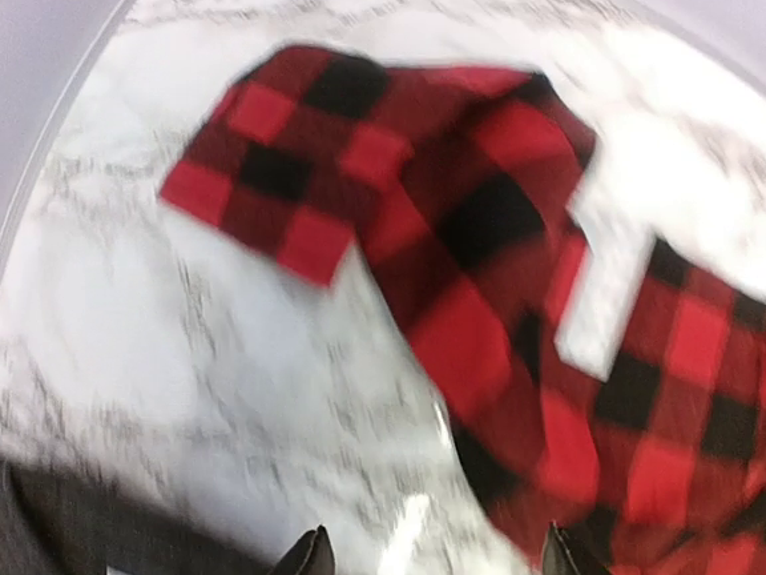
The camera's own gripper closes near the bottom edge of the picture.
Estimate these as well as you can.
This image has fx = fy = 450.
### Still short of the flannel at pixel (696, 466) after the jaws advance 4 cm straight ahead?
yes

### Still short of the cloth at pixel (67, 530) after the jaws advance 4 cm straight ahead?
no

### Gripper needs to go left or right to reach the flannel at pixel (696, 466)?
right

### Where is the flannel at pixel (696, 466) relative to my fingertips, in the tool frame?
13.6 cm to the right, then 6.6 cm down, then 8.7 cm forward

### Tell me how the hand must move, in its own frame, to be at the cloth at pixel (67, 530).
16.0 cm to the left, then 5.2 cm down, then 2.1 cm forward

